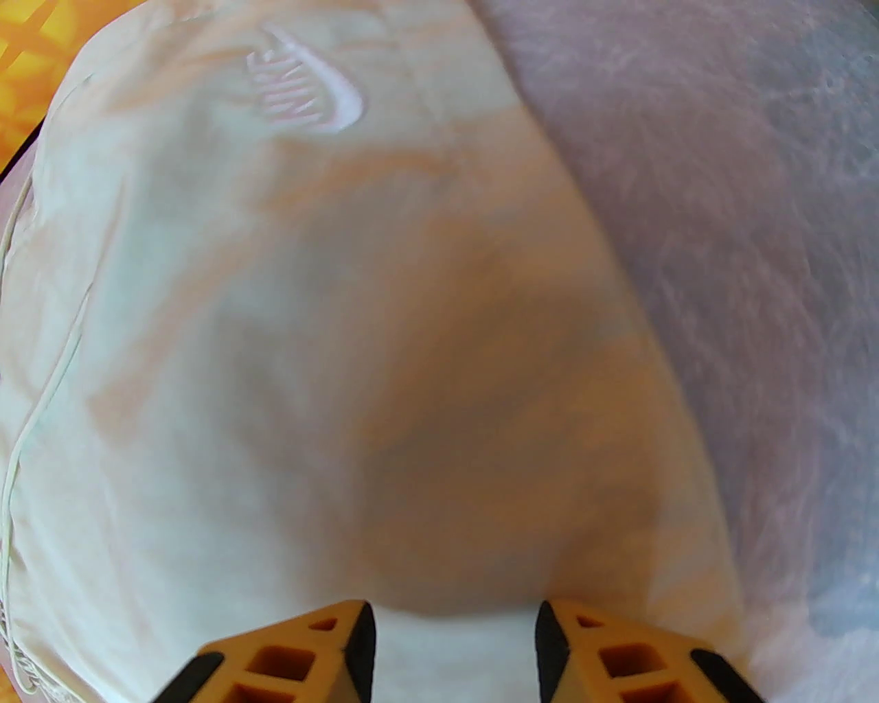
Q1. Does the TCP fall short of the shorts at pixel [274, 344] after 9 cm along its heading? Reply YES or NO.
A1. NO

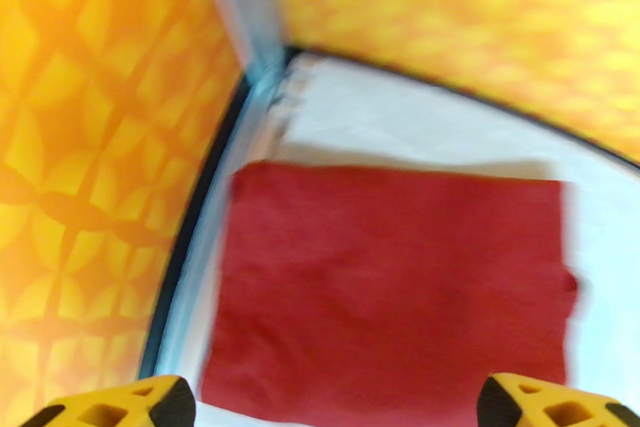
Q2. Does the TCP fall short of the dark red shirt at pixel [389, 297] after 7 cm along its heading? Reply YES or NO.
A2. YES

